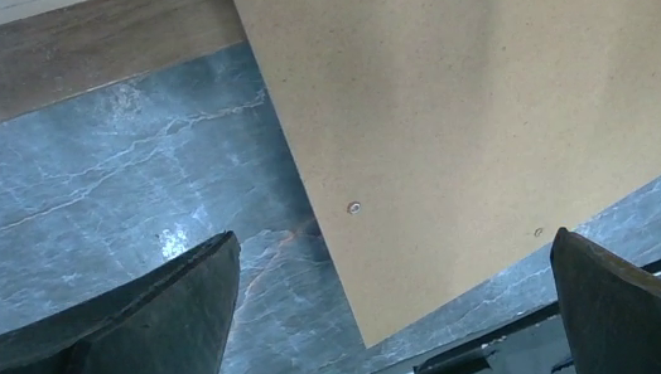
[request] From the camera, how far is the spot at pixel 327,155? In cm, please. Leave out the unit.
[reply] 18.4
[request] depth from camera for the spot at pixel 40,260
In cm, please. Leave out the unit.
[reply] 20.3
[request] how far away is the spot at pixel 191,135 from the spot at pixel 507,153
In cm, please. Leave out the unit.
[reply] 12.5
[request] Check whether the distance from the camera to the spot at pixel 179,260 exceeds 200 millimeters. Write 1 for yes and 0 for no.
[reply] 0
